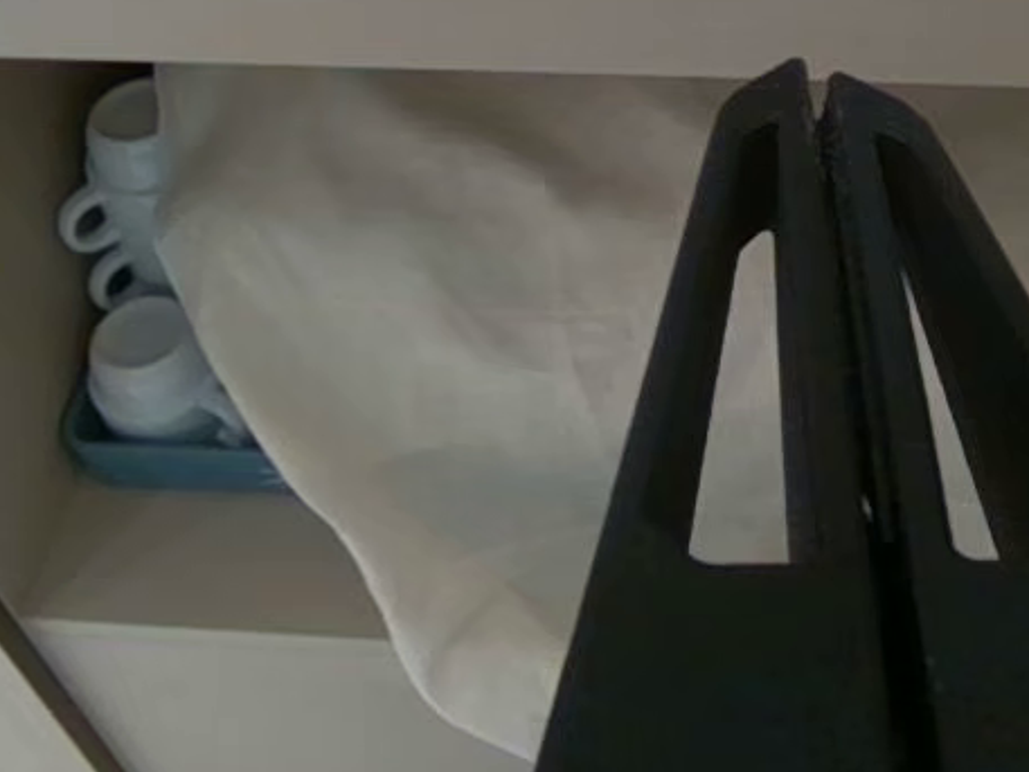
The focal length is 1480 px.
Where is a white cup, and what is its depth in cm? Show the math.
Pixel: (154, 386)
Endpoints: (114, 312), (181, 436)
Size in pixels = √((181 − 114)² + (436 − 312)²) = 141 px
Actual size ≈ 7.6 cm
Depth = focal length × actual size ÷ size in pixels = 1480 × 7.6 ÷ 141 = 79.8 cm
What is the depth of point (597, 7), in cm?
43.7
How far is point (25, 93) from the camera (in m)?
0.746
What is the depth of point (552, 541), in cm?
75.3
